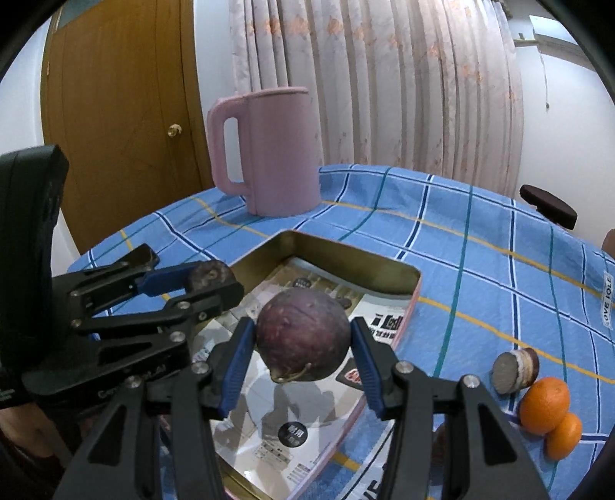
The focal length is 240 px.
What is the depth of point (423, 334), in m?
0.17
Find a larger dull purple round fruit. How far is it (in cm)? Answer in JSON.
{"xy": [303, 340], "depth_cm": 9.5}
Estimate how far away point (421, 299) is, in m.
0.21
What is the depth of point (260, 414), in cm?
13.3
